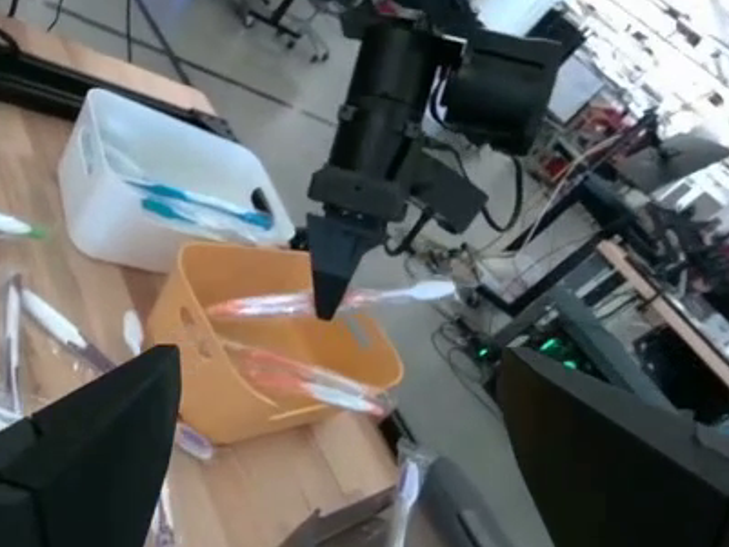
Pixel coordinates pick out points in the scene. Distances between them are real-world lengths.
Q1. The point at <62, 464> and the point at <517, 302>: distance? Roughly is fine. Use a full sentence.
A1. The segment joining the point at <62, 464> and the point at <517, 302> has a length of 3670 mm.

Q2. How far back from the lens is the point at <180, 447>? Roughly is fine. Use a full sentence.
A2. The camera sees the point at <180, 447> at a depth of 391 mm.

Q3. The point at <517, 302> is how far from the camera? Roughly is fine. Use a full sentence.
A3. The distance between the lens and the point at <517, 302> is 3612 mm.

